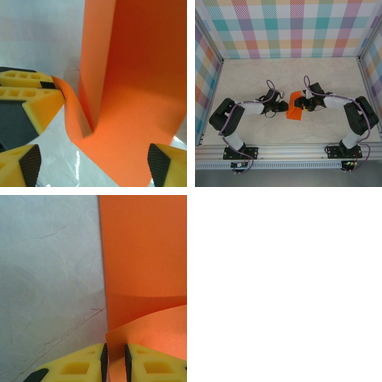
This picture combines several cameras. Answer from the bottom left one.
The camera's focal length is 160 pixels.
required lateral move for the sheet at [169, 255] = right
fingertip plane to the sheet at [169, 255] = 65 mm
